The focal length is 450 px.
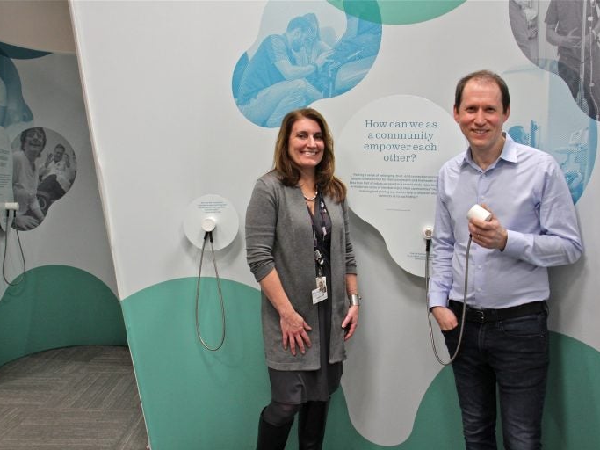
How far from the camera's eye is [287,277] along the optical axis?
153 centimetres

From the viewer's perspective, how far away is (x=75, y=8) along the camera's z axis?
5.75 feet

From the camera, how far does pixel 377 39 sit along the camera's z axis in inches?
68.2

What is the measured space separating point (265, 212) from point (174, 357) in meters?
0.86

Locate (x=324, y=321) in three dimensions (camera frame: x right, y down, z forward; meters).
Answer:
(0.09, 0.34, 1.59)

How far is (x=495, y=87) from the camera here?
1320mm

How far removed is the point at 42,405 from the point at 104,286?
1052 mm

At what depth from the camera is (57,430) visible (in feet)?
7.53

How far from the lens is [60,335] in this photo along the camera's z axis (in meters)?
3.44

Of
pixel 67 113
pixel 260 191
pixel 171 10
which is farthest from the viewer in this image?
pixel 67 113

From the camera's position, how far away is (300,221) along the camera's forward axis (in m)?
1.51

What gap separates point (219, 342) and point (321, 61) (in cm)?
122

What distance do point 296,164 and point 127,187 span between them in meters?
0.74

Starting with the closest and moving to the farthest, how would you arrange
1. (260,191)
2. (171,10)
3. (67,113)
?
1. (260,191)
2. (171,10)
3. (67,113)

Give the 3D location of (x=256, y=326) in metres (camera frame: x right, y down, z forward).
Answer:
(-0.18, 0.43, 1.91)

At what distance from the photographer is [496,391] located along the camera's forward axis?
1.73 m

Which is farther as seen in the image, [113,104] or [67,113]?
[67,113]

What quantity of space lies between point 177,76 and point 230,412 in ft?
4.66

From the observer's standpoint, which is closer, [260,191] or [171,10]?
[260,191]

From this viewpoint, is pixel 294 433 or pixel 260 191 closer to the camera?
pixel 260 191

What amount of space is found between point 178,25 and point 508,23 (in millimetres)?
1233

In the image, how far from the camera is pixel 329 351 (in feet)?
5.21

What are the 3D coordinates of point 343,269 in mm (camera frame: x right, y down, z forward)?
(151, 156, 1595)
